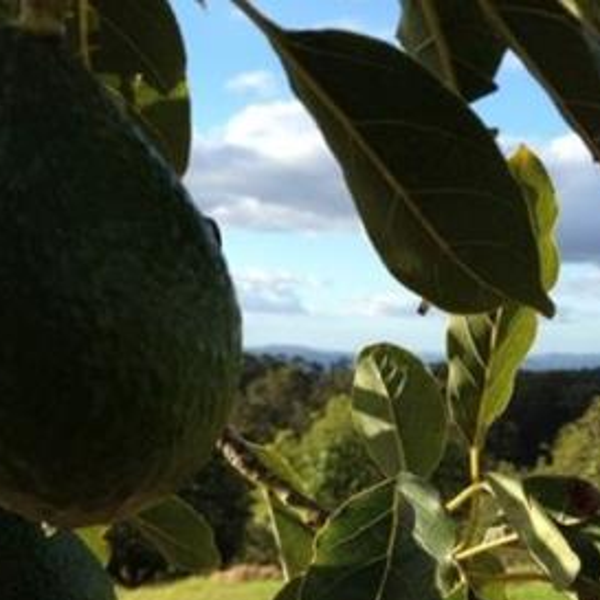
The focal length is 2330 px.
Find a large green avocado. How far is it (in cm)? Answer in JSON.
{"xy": [40, 284], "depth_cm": 56.7}
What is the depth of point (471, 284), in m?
0.654
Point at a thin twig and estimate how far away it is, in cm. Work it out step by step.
Position in the image: (267, 478)
Edge pixels: (220, 438), (324, 521)
Size in the image = sqrt((324 - 220)^2 + (521 - 438)^2) = 133 px
Actual size ≈ 4.7 cm
Distance from the camera = focal length * actual size / size in the image = 2330 * 4.7 / 133 = 82.3 cm
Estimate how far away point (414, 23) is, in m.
0.701
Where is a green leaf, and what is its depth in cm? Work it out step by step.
Position in the image: (504, 326)
Edge pixels: (464, 438), (543, 168)
Size in the image = sqrt((543 - 464)^2 + (438 - 168)^2) = 281 px
Actual size ≈ 10.7 cm
Distance from the camera = focal length * actual size / size in the image = 2330 * 10.7 / 281 = 88.7 cm
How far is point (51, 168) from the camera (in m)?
0.577
